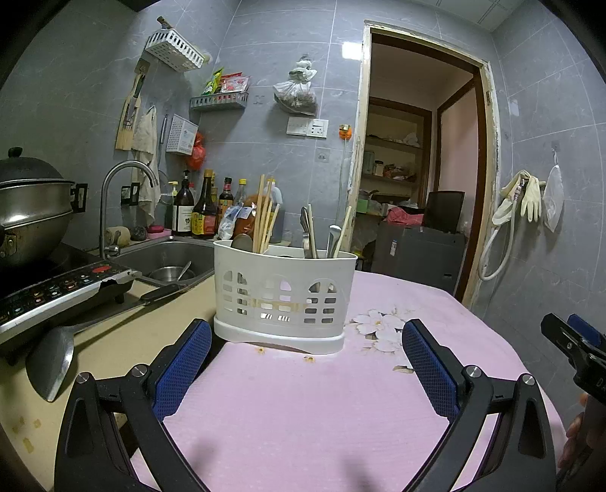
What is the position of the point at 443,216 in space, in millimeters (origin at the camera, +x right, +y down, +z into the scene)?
(1002, -281, 1446)

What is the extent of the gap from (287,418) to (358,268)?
1.887 metres

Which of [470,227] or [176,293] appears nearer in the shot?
[176,293]

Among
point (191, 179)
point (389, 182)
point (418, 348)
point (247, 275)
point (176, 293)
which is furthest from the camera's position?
point (389, 182)

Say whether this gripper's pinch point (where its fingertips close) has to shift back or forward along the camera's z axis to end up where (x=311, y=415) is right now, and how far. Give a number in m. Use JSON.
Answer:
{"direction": "forward", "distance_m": 0.051}

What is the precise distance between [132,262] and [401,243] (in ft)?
4.401

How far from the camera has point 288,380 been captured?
0.230 meters

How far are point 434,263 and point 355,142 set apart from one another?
0.922 m

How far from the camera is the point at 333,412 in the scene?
186 mm

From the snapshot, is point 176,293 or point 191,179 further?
point 191,179

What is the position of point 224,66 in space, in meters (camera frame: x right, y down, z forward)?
(-0.414, -0.977, 0.848)

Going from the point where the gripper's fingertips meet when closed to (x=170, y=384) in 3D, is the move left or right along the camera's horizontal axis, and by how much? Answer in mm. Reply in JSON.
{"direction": "left", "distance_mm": 50}

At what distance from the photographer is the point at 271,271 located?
0.266 metres

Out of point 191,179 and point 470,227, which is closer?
point 191,179

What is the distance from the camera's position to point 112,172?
405 millimetres

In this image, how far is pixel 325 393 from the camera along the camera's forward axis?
0.215 meters

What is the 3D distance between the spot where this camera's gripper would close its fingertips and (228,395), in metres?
0.141

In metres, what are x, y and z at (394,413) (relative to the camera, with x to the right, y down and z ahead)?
(0.091, 0.161, 0.183)

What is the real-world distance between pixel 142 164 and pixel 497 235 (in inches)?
56.23

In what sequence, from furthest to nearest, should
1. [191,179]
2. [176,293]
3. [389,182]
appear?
[389,182], [191,179], [176,293]

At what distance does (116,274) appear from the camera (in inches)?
10.16

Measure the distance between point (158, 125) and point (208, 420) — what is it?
0.958 meters

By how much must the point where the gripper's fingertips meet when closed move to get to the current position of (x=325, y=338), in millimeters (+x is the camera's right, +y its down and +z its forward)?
(28, 74, 158)

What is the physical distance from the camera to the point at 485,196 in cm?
88.1

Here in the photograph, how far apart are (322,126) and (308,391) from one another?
3.150 feet

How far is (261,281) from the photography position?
27.0 cm

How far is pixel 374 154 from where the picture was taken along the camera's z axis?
6.883ft
